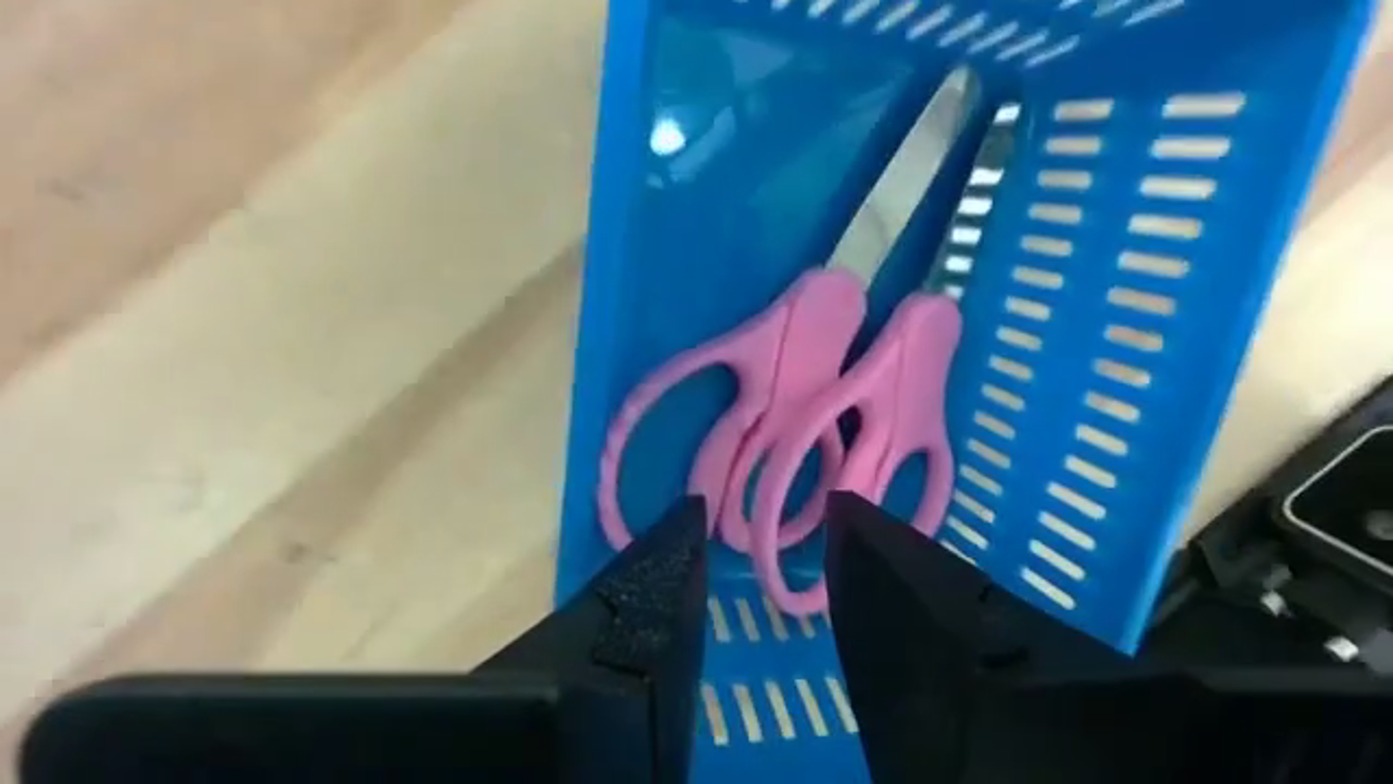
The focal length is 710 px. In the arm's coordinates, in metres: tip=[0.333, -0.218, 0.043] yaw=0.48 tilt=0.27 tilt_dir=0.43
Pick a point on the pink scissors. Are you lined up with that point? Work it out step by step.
Pink scissors: pixel (786, 349)
Where the gripper would land: (684, 401)
Error right in the picture ≈ 0.020 m
Error up in the picture ≈ 0.013 m
Picture right, in the arm's axes = (cos(yaw), sin(yaw)) = (cos(0.48), sin(0.48)) = (0.887, 0.462)
Picture up, in the arm's axes = (-sin(yaw), cos(yaw)) = (-0.462, 0.887)
Move = error right * picture right + error up * picture up = 0.020 * (0.887, 0.462) + 0.013 * (-0.462, 0.887) = (0.012, 0.021) m
Target = tip + move = (0.333, -0.218) + (0.012, 0.021) = (0.345, -0.197) m
Length of the move = sqrt(0.012^2 + 0.021^2) = 0.024 m
Lined up (within 0.02 m)? 0.024 >= 0.02, so no
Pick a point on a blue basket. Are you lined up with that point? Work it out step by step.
Blue basket: pixel (767, 90)
Where the gripper would land: (684, 401)
Error right in the picture ≈ 0.019 m
Error up in the picture ≈ 0.065 m
Picture right, in the arm's axes = (cos(yaw), sin(yaw)) = (cos(0.48), sin(0.48)) = (0.887, 0.462)
Picture up, in the arm's axes = (-sin(yaw), cos(yaw)) = (-0.462, 0.887)
Move = error right * picture right + error up * picture up = 0.019 * (0.887, 0.462) + 0.065 * (-0.462, 0.887) = (-0.013, 0.066) m
Target = tip + move = (0.333, -0.218) + (-0.013, 0.066) = (0.320, -0.152) m
Length of the move = sqrt((-0.013)^2 + 0.066^2) = 0.067 m
Lined up (within 0.02 m)? 0.067 >= 0.02, so no
